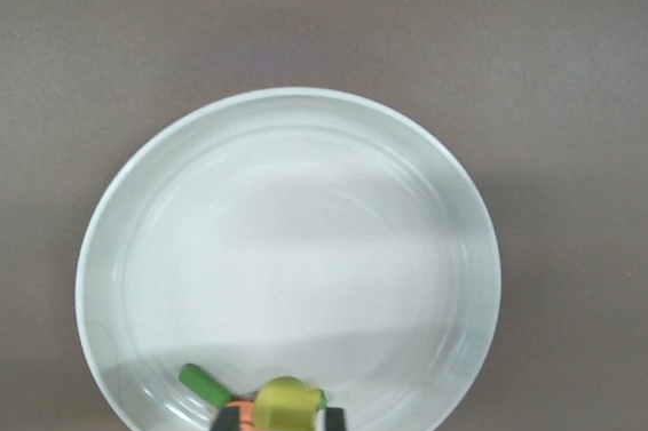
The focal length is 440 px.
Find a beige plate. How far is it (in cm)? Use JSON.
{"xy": [287, 170], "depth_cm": 20.9}
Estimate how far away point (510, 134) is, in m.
0.223
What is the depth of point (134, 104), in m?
0.198
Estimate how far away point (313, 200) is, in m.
0.215
